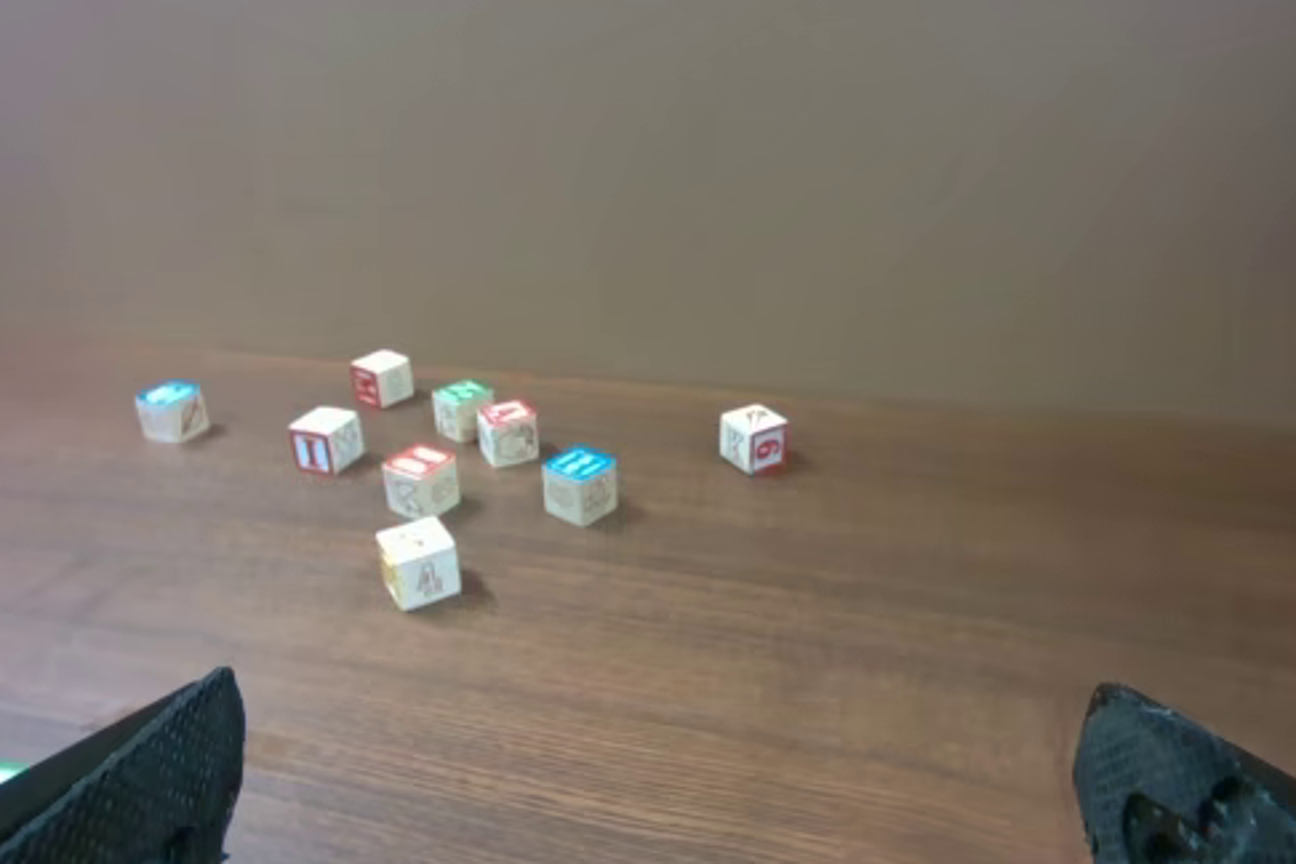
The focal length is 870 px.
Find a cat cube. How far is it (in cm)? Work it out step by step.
Pixel: (329, 449)
Edges: (295, 445), (360, 434)
Apparent span = √((360 − 295)² + (445 − 434)²) = 66 px
Physical span ≈ 3.9 cm
Distance from the camera = focal length × physical span ÷ apparent span = 870 × 3.9 ÷ 66 = 51.4 cm
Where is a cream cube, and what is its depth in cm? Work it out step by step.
Pixel: (756, 428)
Edges: (754, 406), (754, 473)
Apparent span = 473 − 406 = 67 px
Physical span ≈ 4.0 cm
Distance from the camera = focal length × physical span ÷ apparent span = 870 × 4.0 ÷ 67 = 51.9 cm
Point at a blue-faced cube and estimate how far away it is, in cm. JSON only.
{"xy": [169, 406], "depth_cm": 56.6}
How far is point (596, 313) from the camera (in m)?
0.646
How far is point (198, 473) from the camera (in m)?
0.536
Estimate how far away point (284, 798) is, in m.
0.313
